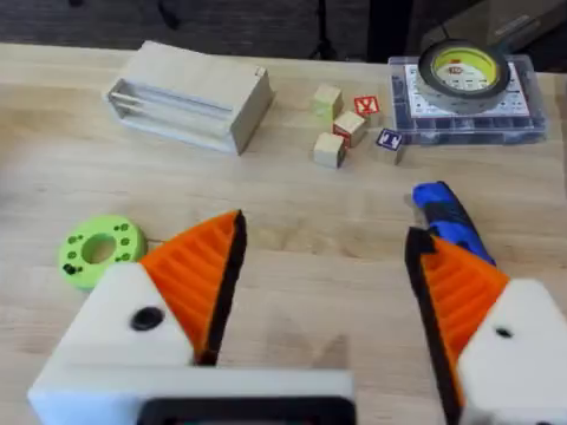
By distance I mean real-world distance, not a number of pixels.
How far is the spot at (24, 279) to the spot at (516, 194)?
Somewhere around 0.574 m.

Is the spot at (403, 52) or the screwdriver located at (448, 218) the nearer one?
The screwdriver located at (448, 218), it seems.

Give the depth of the spot at (298, 64) relative to the camera.
Roughly 0.641 m from the viewpoint.

Find the depth of the spot at (516, 194).
Roughly 0.496 m.

Is the distance from the camera to the spot at (170, 100) greater than the distance to the spot at (341, 47)?
nope

